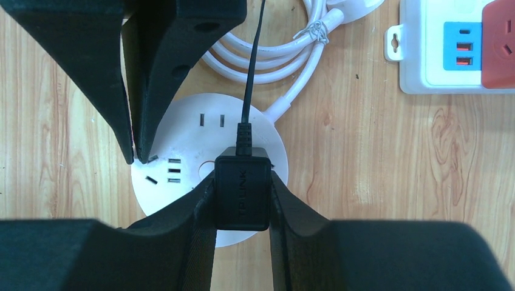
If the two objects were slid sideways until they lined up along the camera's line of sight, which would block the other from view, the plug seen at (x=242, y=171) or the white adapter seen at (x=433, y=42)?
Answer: the plug
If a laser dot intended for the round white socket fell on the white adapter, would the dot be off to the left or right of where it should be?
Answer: right
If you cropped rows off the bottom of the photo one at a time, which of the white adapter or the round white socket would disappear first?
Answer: the round white socket
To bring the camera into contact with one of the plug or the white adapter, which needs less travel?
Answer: the plug
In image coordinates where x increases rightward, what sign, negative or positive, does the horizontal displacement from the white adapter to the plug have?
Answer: negative
